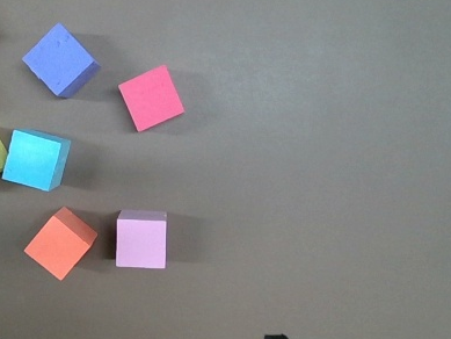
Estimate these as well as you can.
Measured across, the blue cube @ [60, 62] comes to sixty-nine millimetres.
